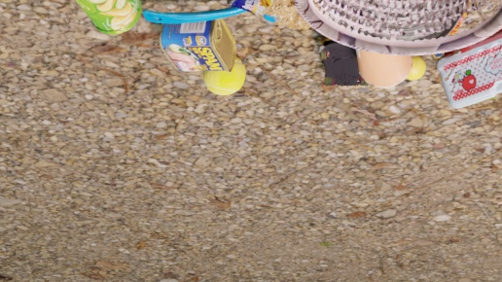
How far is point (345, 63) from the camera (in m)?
1.326
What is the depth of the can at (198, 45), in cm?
130.6
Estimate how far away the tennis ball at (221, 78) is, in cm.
137.0
